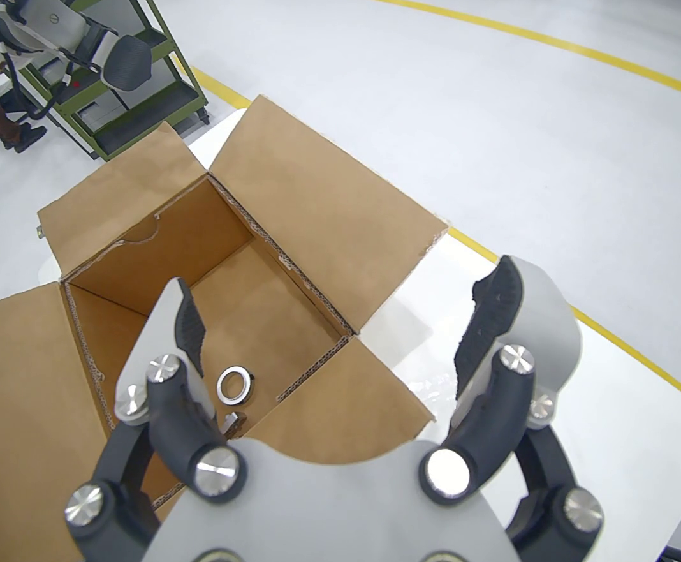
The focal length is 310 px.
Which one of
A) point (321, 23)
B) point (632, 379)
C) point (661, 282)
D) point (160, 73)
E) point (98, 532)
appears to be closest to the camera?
point (98, 532)

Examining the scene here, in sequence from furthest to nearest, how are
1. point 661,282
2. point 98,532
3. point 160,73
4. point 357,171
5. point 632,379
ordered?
point 160,73
point 661,282
point 632,379
point 357,171
point 98,532

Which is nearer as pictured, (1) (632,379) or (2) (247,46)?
(1) (632,379)

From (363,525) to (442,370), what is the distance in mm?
369

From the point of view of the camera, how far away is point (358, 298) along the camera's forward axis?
26.8 cm

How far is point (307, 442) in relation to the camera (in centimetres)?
23.9

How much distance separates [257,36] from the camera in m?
2.00

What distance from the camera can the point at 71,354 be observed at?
315 mm

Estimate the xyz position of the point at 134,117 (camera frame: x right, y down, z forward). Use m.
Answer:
(-1.107, -0.871, 1.525)

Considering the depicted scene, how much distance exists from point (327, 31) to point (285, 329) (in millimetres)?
2273

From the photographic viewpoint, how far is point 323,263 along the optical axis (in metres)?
0.29

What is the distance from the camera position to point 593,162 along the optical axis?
116.0 centimetres

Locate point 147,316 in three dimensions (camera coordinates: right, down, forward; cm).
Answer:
(-31.6, 5.6, 49.3)

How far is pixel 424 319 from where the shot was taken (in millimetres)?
425

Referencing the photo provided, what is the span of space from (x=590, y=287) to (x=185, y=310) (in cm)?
124.7

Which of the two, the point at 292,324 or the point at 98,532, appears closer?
the point at 98,532

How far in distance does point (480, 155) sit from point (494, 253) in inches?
19.36

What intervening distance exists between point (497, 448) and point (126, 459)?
0.09 m

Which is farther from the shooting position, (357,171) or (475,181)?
(475,181)

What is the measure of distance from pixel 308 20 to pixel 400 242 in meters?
2.55

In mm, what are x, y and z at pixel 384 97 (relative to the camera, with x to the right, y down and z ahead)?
(222, -970, 1522)

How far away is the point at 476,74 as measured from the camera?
1.49m

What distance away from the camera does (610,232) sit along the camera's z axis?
103.4 centimetres
